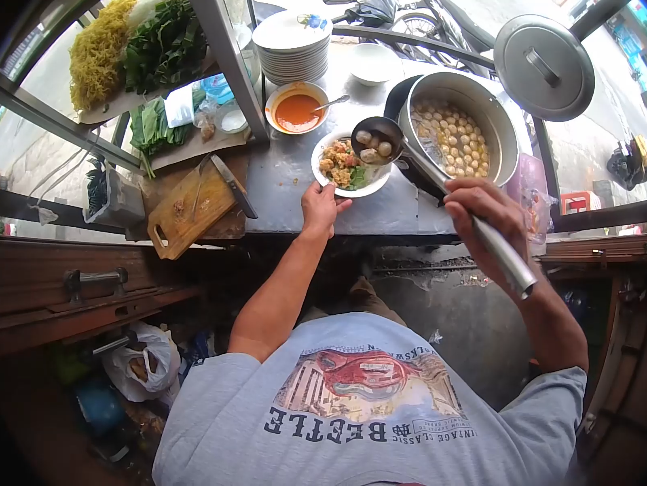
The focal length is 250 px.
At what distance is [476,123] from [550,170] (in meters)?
0.29

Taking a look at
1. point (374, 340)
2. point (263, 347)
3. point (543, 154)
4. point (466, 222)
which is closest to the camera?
point (466, 222)

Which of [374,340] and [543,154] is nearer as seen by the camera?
[374,340]

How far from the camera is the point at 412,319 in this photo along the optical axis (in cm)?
147.7

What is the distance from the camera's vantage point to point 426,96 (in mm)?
634

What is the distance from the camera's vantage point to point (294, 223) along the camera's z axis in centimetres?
57.7

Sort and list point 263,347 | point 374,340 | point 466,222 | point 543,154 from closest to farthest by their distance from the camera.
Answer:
point 466,222
point 263,347
point 374,340
point 543,154

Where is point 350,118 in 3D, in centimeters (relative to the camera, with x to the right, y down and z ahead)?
(6.6, -32.3, 58.7)

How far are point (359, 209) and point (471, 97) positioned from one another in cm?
52.6

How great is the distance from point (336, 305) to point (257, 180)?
80.7 centimetres

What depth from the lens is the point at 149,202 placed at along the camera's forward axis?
1.867 feet

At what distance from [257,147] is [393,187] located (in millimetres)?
355

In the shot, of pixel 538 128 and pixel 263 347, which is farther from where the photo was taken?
pixel 538 128

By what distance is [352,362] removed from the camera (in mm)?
349

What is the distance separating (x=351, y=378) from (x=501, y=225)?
10.53 inches

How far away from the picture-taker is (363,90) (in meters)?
0.59

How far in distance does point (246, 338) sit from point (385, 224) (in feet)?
1.30

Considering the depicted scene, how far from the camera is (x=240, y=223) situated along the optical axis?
1.848 feet

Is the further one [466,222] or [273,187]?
[273,187]

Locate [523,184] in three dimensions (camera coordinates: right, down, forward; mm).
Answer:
(522, -150, 483)

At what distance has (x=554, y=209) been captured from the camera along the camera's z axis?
589 mm

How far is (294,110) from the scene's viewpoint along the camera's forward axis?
1.782 ft

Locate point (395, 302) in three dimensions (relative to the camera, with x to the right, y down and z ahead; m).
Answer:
(0.443, 0.373, 1.476)
